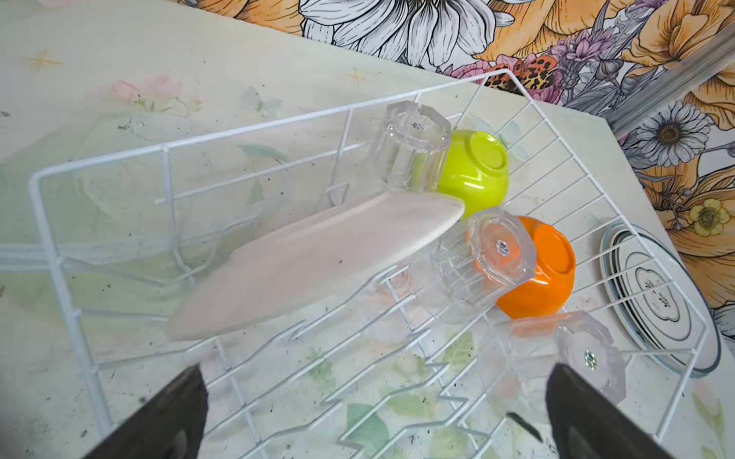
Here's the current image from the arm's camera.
Q: Give an estimate of the distance between the lime-green bowl at (476, 174) and the spot at (452, 8). (in mm) Roughly is fine. Just the number.
A: 264
Q: what is distance of the lime-green bowl at (476, 174) to the camera
(in mm) Roughly is fine. Just the number.
A: 368
Q: Tell me the distance from the viewpoint to the spot at (452, 8). (in mm) Roughly is fine. Just the number.
A: 470
Q: Estimate how far from the lens the spot at (519, 302) is. (in mm) Roughly is fine. Just the number.
A: 356
